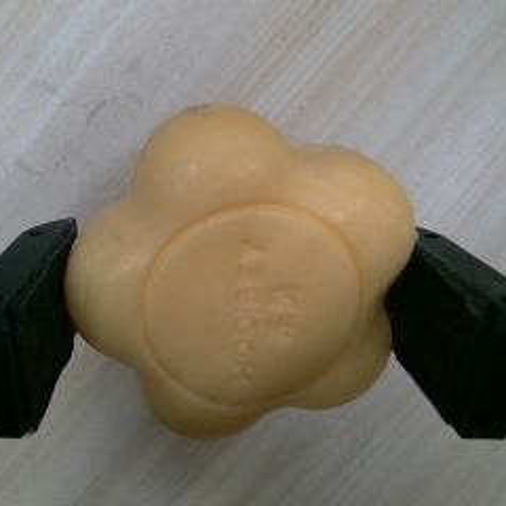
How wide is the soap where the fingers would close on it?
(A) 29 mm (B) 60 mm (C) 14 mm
B
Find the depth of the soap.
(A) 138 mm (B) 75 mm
B
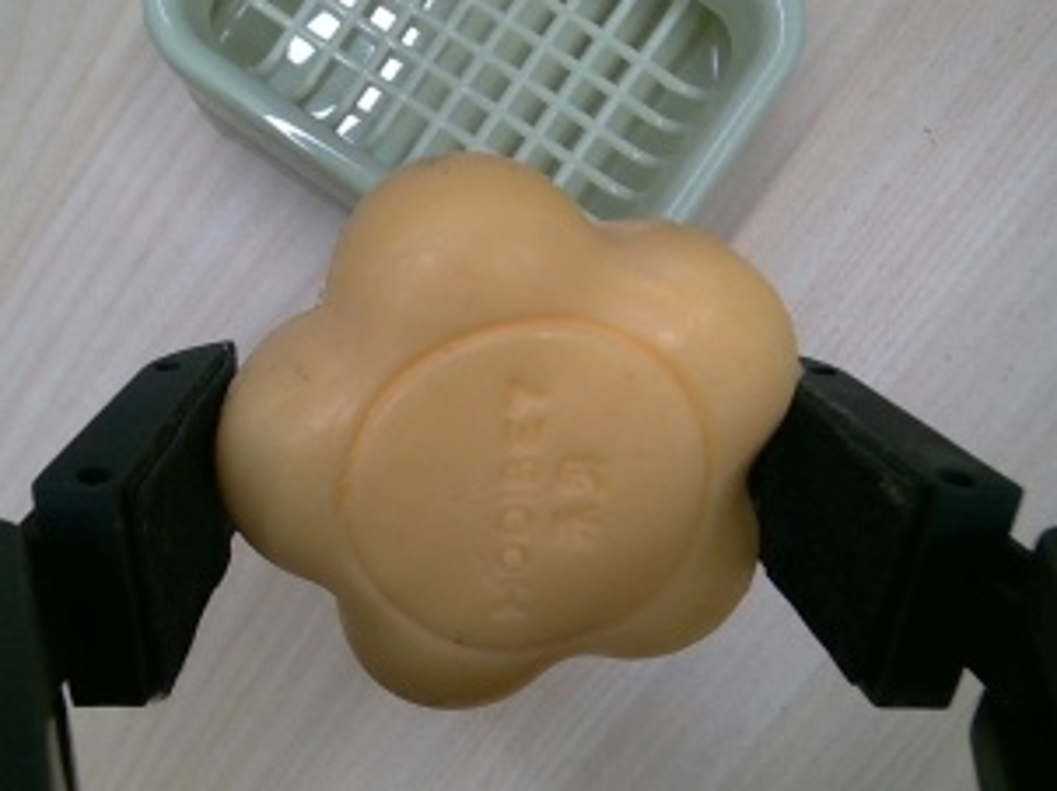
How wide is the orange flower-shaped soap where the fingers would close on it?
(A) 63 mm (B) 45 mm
A
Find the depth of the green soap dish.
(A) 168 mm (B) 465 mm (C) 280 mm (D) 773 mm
A
